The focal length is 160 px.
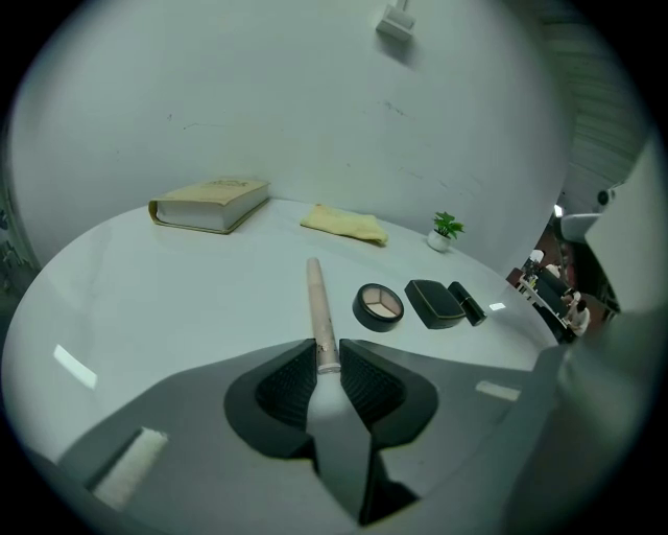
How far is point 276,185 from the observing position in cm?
38.4

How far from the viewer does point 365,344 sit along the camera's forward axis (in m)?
0.10

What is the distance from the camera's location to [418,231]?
540mm

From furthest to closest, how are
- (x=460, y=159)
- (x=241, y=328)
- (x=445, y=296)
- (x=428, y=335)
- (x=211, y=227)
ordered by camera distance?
(x=460, y=159) > (x=211, y=227) > (x=445, y=296) > (x=428, y=335) > (x=241, y=328)

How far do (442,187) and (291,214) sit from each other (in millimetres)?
518

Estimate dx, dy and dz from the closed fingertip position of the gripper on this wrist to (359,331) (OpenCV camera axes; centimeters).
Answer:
(1.8, 0.7, 2.3)

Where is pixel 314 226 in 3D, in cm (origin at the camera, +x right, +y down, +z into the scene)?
(-3.0, -7.1, 29.0)

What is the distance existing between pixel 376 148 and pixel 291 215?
0.981 feet

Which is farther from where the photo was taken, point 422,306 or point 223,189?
point 223,189

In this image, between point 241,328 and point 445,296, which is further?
point 445,296

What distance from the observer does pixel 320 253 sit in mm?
227

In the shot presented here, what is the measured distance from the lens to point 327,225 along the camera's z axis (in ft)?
0.96

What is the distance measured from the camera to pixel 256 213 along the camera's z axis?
29.6cm

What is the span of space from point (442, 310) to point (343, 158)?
0.41 meters

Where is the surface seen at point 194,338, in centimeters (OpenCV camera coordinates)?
(-10.1, 5.5, 8.9)

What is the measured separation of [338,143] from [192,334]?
1.515 feet

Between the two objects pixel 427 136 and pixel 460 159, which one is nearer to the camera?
pixel 427 136

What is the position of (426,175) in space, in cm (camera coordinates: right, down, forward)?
(30.8, -28.7, 42.4)

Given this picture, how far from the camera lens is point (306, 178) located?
0.39 meters

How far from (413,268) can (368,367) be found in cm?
23.5

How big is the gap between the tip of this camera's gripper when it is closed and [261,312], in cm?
7.0

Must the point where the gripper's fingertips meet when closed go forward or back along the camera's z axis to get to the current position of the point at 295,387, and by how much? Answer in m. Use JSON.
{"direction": "back", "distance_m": 0.035}

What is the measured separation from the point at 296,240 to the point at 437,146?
530 mm

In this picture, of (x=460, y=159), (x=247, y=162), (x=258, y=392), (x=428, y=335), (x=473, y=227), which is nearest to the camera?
(x=258, y=392)

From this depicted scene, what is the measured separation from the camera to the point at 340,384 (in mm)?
94

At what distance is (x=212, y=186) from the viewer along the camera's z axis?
248 millimetres

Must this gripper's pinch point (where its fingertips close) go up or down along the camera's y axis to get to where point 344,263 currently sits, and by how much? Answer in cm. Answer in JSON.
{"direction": "up", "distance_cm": 5.3}
